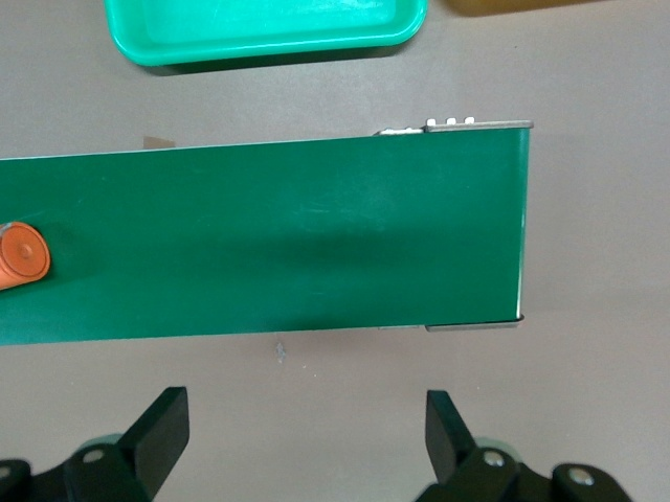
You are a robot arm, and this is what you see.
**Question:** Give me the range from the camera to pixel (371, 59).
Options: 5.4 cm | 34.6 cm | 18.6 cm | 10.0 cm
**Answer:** 34.6 cm

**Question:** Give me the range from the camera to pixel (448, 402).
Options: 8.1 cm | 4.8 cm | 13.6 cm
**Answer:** 13.6 cm

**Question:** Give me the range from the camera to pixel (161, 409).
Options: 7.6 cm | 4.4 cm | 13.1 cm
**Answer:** 13.1 cm

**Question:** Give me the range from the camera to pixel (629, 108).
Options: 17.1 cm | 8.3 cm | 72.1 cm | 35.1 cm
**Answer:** 35.1 cm

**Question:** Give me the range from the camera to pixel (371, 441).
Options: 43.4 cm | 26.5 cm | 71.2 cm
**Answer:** 43.4 cm

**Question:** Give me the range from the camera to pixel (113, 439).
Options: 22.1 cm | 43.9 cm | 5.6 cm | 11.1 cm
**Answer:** 43.9 cm

